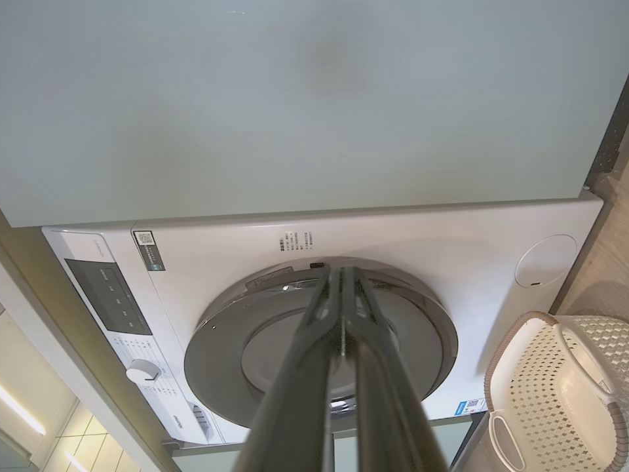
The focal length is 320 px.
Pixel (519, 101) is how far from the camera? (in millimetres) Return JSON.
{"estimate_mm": 351}
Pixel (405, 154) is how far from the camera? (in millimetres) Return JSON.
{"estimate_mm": 382}
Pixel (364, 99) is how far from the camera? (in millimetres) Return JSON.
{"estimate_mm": 347}
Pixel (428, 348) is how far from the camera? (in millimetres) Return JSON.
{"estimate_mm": 533}
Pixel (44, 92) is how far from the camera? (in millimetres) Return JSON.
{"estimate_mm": 326}
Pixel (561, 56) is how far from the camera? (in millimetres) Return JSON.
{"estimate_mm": 325}
